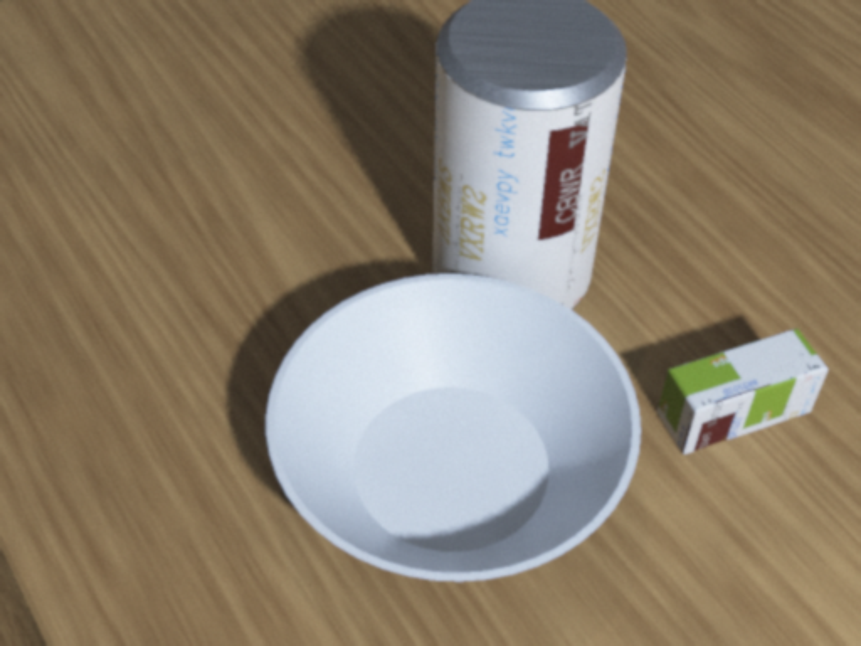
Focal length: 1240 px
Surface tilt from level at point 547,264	90 deg
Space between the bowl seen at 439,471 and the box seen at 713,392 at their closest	2.3 cm
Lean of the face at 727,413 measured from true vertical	0 deg
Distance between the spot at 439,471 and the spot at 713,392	10.3 cm
